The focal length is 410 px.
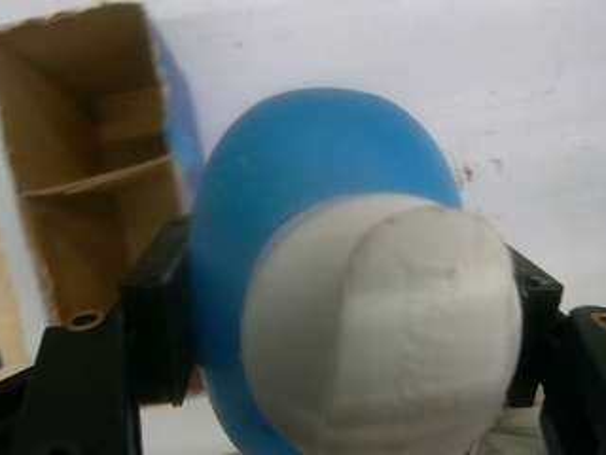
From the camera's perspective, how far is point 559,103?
0.438 meters

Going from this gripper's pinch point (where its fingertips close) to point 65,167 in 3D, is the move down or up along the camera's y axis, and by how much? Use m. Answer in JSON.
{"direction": "up", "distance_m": 0.054}

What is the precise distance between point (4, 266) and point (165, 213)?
0.609 feet

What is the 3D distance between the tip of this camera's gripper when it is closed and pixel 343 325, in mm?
57

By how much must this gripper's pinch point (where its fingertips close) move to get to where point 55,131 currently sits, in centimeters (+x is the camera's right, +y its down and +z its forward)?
(-19.4, -8.1, 19.2)

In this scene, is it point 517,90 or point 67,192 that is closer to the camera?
point 67,192

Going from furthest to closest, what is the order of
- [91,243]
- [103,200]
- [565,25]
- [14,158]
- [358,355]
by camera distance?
1. [565,25]
2. [103,200]
3. [91,243]
4. [14,158]
5. [358,355]

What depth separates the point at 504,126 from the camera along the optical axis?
0.434 meters

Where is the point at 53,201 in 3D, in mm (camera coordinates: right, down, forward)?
(-173, -18, 275)

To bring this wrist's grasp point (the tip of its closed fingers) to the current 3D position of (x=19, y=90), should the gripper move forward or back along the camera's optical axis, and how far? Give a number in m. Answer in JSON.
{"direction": "forward", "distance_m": 0.149}

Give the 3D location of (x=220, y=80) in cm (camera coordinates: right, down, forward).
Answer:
(-8.3, -14.6, 40.5)

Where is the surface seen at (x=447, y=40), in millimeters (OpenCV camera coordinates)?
(146, -189, 423)

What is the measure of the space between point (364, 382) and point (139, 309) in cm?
4.2

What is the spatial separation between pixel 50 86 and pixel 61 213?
0.338 ft

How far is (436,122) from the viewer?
0.428 m

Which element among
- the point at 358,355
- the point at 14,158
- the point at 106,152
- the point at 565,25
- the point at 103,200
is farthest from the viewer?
the point at 565,25

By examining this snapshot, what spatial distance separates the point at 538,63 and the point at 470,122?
9.2 cm

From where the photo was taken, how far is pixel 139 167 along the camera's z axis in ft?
0.807

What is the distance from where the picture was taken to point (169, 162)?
0.249 m

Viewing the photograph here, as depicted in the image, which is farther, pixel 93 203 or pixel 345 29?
pixel 345 29

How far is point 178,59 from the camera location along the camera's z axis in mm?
400

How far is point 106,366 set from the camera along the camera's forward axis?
0.201 ft

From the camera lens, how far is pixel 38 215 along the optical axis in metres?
0.256

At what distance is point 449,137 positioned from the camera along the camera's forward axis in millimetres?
430

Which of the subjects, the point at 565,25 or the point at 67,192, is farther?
the point at 565,25

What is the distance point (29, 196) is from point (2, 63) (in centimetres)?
8.8

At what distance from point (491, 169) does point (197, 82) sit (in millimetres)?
313
